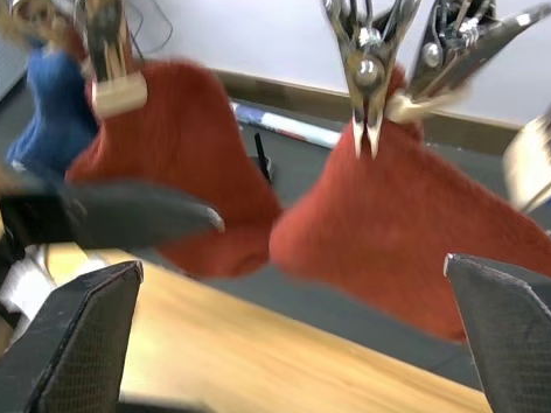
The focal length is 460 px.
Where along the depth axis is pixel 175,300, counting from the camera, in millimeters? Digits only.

330

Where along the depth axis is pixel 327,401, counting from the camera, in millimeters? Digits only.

275

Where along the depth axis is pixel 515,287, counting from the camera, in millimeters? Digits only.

79

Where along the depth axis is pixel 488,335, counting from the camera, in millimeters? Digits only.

87

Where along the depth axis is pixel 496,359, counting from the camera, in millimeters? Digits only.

84

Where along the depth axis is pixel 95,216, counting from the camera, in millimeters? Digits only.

162

